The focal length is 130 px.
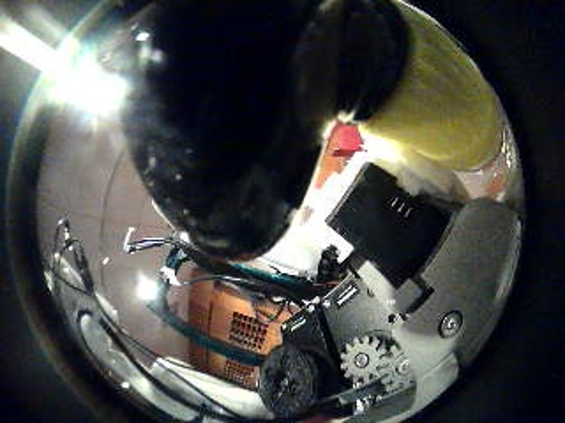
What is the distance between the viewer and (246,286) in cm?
18.1

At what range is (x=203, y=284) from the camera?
98.98 inches

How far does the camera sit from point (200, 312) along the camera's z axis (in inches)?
88.19

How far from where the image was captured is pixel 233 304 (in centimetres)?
245.4
